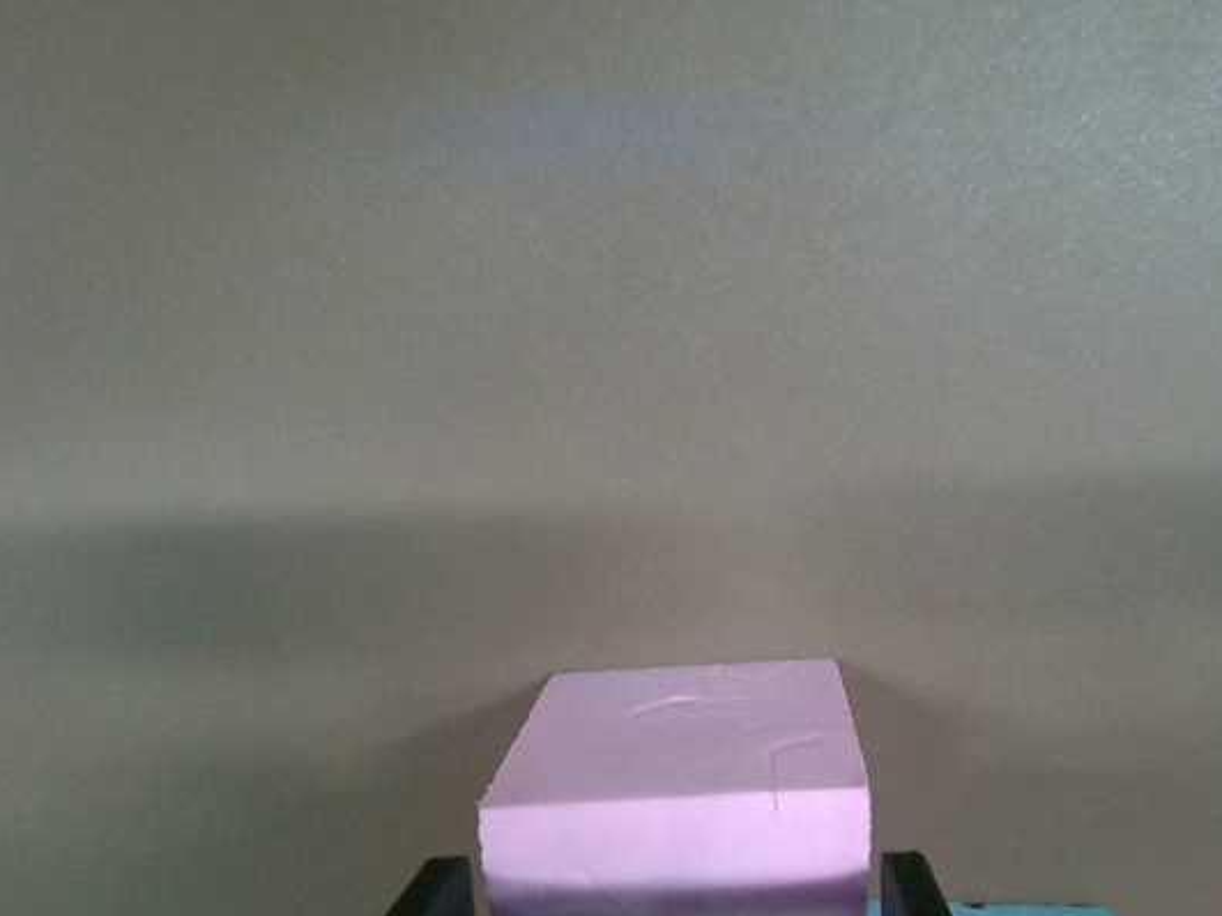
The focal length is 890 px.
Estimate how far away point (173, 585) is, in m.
0.194
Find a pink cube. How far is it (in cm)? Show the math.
Position in the image: (677, 811)
Endpoints: (489, 894), (866, 876)
Apparent size = √((866 - 489)² + (894 - 876)²) = 377 px
Real size ≈ 6.1 cm
Distance = focal length · real size / apparent size = 890 · 6.1 / 377 = 14.4 cm
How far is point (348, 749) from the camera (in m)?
0.203
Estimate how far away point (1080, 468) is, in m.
0.189
